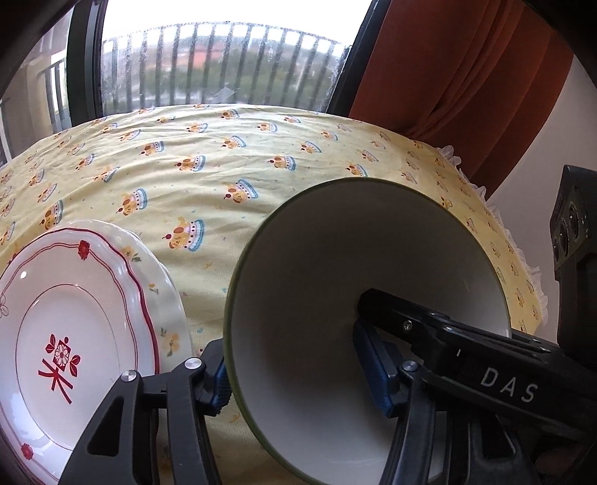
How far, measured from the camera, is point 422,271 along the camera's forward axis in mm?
121

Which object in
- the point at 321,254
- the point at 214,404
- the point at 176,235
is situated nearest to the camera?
the point at 214,404

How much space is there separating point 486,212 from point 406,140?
0.277 metres

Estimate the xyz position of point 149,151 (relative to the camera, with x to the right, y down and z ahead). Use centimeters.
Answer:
(-19.6, -14.1, 22.4)

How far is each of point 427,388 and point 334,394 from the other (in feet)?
0.172

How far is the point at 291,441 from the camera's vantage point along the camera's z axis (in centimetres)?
6.6

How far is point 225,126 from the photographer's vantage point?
29.8cm

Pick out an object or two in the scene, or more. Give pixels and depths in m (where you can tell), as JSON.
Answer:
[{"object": "orange curtain", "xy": [466, 75]}, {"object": "balcony railing", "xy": [224, 63]}, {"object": "red-patterned plate", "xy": [75, 336]}, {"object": "yellow tablecloth", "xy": [224, 168], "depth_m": 0.235}, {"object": "yellow-flowered plate", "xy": [164, 299]}]

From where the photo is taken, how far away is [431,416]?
1.91 inches

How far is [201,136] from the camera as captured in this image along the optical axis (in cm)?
26.7

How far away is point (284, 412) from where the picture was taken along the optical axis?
0.252 feet

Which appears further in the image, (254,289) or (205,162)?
(205,162)

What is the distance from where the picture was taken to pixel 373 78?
40.5cm

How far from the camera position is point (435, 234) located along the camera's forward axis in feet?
0.364

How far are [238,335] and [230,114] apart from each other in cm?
39.4

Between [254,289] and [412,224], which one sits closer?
[254,289]

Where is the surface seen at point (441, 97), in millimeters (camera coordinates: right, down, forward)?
(341, -397, 372)

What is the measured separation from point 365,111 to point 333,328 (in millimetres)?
575
